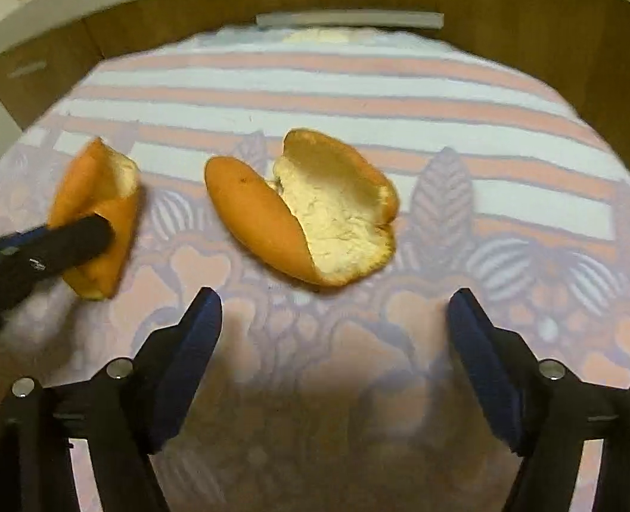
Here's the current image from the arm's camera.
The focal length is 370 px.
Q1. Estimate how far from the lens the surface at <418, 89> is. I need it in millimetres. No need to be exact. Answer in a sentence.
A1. The range from the camera to the surface at <418, 89> is 178 millimeters.

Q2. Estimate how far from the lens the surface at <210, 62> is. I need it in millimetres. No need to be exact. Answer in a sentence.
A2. The range from the camera to the surface at <210, 62> is 229 millimeters.

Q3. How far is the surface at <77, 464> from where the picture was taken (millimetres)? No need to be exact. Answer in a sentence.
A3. The camera is separated from the surface at <77, 464> by 123 millimeters.

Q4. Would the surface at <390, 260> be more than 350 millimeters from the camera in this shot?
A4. no

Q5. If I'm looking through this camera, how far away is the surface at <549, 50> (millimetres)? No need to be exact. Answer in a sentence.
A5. The distance from the camera to the surface at <549, 50> is 193 millimeters.

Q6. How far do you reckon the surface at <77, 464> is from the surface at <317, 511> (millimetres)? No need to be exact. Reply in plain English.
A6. Straight-line distance, the surface at <77, 464> to the surface at <317, 511>: 111 millimeters.

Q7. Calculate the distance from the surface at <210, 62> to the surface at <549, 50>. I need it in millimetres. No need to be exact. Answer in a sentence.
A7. The straight-line distance between the surface at <210, 62> and the surface at <549, 50> is 248 millimeters.

